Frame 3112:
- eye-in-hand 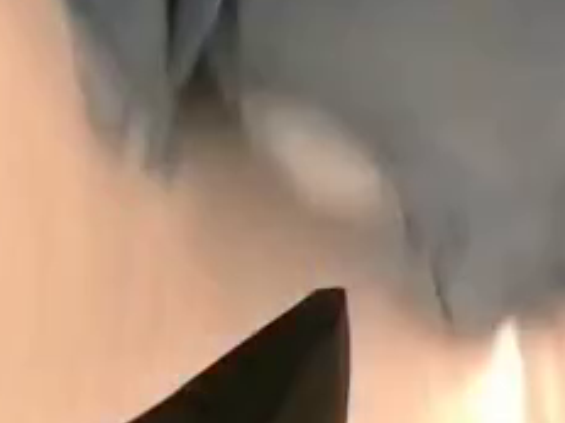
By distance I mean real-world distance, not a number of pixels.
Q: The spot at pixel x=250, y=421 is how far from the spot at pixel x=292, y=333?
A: Straight line: 0.8 inches.
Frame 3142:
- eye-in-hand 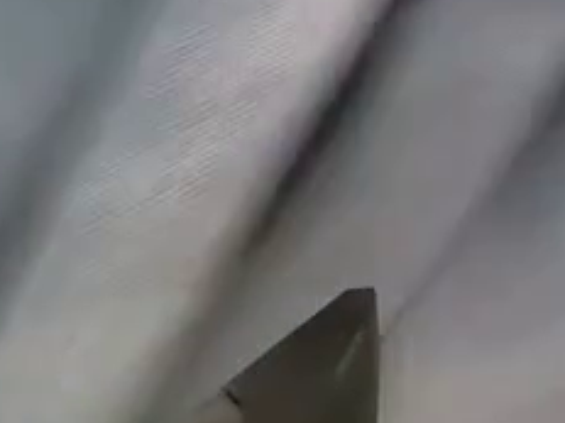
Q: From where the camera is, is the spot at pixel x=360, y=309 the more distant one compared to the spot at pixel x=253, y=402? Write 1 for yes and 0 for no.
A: 1
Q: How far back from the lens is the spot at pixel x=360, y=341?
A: It's about 3.6 inches away.
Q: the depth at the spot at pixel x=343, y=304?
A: 3.9 inches.
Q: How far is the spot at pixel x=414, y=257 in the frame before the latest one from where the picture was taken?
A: The spot at pixel x=414, y=257 in the frame before the latest one sits about 15.0 inches away.
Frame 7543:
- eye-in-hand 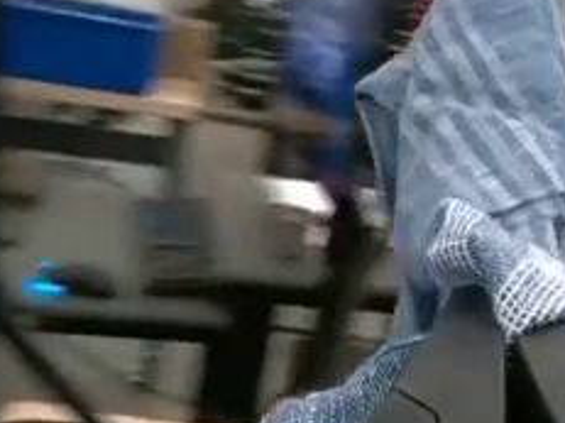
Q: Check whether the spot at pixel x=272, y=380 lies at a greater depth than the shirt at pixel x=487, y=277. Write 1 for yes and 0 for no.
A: 1
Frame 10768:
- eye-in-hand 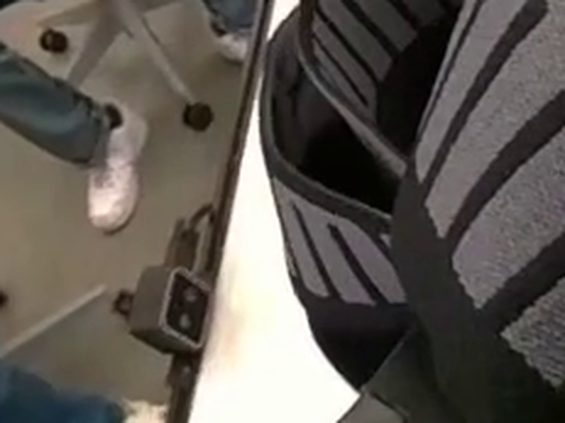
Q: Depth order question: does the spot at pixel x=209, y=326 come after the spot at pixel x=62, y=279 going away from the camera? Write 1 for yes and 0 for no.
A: 0
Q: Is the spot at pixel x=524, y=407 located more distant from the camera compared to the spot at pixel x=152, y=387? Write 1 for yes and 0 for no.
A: 0
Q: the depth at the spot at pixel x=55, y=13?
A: About 90.3 inches.
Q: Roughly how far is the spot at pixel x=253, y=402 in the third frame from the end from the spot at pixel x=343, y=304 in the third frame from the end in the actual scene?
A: Straight line: 1.1 inches.
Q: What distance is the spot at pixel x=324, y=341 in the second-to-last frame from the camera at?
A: It's 35.3 inches away.
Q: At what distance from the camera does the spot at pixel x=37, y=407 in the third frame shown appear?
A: Roughly 40.1 inches from the viewpoint.
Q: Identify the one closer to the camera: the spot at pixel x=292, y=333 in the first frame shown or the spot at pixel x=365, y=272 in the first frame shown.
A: The spot at pixel x=292, y=333 in the first frame shown is nearer.
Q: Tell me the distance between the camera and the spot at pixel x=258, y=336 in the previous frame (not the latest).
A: The camera is 48.6 inches from the spot at pixel x=258, y=336 in the previous frame (not the latest).
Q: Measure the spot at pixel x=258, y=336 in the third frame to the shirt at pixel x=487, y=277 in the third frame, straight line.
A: Looks like 45.3 inches.
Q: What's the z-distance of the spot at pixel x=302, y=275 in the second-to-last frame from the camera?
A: The camera is 49.1 inches from the spot at pixel x=302, y=275 in the second-to-last frame.
